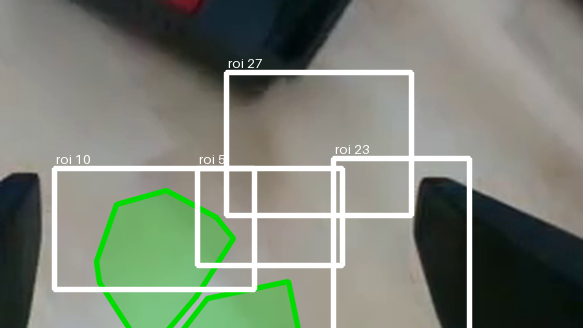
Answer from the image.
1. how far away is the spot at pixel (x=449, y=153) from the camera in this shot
Depth: 34.2 cm.
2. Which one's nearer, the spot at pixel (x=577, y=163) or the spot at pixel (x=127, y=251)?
Should be the spot at pixel (x=127, y=251).
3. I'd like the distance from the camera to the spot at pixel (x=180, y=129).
The depth is 30.9 cm.
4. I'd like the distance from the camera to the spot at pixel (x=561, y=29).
Looks like 39.6 cm.
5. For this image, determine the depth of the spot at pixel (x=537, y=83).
The depth is 37.5 cm.
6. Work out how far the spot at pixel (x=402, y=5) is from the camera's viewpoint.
It's roughly 37.5 cm from the lens.
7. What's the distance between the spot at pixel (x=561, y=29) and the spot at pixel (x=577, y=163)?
approx 7.8 cm
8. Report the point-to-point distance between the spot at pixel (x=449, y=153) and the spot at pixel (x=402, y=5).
Roughly 8.4 cm in a straight line.
